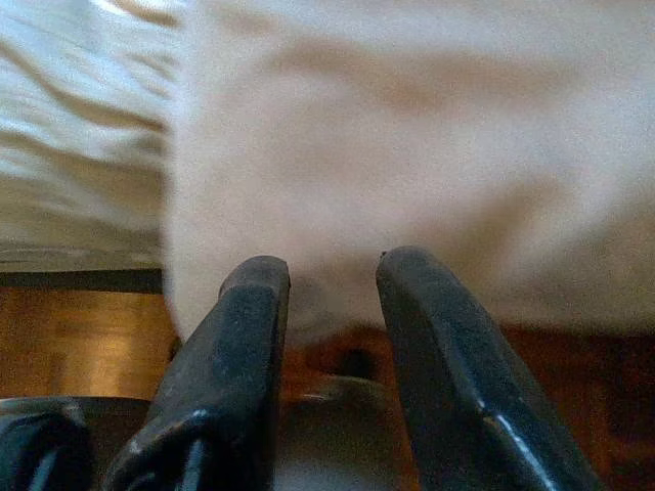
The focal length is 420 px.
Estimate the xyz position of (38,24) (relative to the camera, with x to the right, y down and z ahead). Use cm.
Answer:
(-15.1, -11.3, 21.5)

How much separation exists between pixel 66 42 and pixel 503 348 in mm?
254

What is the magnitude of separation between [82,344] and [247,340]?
0.97 m

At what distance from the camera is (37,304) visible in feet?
2.87

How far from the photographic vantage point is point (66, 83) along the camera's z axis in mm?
212

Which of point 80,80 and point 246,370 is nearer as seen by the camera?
point 246,370

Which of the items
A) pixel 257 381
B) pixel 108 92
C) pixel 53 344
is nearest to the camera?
pixel 257 381

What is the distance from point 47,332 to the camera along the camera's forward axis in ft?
2.86

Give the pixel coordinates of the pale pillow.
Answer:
(409, 153)

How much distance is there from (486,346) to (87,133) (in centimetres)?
22.6

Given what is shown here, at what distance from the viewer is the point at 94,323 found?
868mm

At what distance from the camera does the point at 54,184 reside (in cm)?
22.8

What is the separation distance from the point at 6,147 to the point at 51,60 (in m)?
0.05

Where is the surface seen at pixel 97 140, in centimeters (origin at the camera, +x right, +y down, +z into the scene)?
(-12.0, -5.2, 21.5)

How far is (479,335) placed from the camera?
6.3cm

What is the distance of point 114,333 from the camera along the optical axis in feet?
2.84

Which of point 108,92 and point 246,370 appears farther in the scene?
point 108,92

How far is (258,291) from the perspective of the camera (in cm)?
7.3
